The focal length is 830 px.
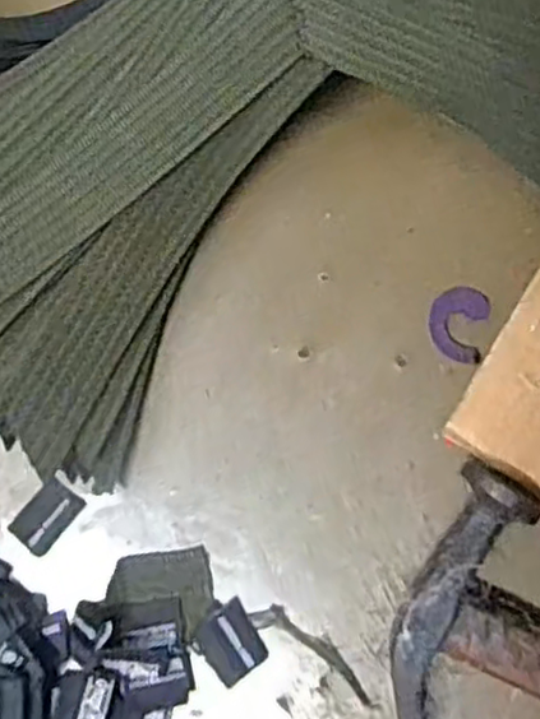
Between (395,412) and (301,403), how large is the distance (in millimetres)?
38

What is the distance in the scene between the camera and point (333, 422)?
1.142ft

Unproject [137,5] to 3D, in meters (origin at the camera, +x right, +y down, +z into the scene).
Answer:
(-0.054, -0.142, 0.318)

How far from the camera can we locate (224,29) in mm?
309

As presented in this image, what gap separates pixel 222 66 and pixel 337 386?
0.455 ft

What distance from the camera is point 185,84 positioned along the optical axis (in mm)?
319

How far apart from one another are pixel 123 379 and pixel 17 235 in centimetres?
7.0

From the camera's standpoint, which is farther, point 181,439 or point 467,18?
point 181,439

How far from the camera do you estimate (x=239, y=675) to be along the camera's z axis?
33.6 centimetres

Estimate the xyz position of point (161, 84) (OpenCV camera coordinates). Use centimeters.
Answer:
(-4.3, -10.9, 31.9)

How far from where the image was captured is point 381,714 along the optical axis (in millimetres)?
333

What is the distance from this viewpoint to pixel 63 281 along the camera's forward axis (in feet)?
1.084

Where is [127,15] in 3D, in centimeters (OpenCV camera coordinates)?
(-5.8, -13.8, 31.9)

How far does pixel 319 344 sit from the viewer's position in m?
0.351

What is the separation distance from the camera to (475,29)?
0.999 ft

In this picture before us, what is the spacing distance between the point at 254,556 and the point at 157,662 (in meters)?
0.050

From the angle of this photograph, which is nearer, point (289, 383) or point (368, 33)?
point (368, 33)

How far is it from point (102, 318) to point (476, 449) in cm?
15.8

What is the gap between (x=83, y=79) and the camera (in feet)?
1.069

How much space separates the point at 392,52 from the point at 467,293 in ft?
0.352

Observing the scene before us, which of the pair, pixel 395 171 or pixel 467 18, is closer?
pixel 467 18
